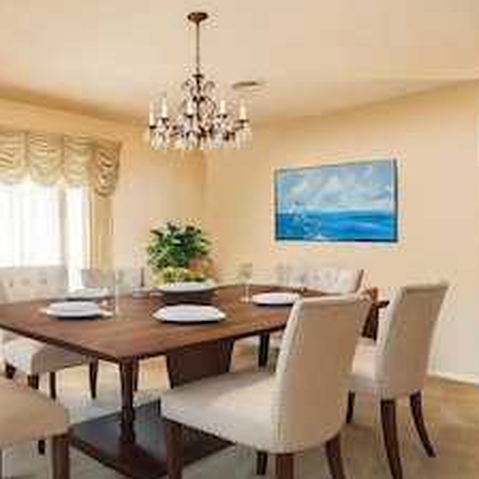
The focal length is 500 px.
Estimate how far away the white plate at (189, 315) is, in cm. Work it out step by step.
Edge pixels: (153, 314), (225, 314)
Actual size ~ 33.4 cm
Size in pixels = 225 - 153 = 72 px
Depth = focal length * actual size / size in pixels = 500 * 33.4 / 72 = 231.9 cm
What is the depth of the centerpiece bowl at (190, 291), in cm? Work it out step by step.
Edge pixels: (157, 288), (216, 286)
Actual size ~ 34.6 cm
Size in pixels = sqrt((216 - 157)**2 + (288 - 286)**2) = 59 px
Depth = focal length * actual size / size in pixels = 500 * 34.6 / 59 = 293.2 cm
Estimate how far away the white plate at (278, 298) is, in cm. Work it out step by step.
Edge pixels: (251, 298), (299, 298)
Actual size ~ 27.0 cm
Size in pixels = 299 - 251 = 48 px
Depth = focal length * actual size / size in pixels = 500 * 27.0 / 48 = 281.2 cm
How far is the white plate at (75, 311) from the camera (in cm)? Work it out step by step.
Edge pixels: (43, 310), (104, 310)
Actual size ~ 29.8 cm
Size in pixels = 104 - 43 = 61 px
Depth = focal length * actual size / size in pixels = 500 * 29.8 / 61 = 244.3 cm
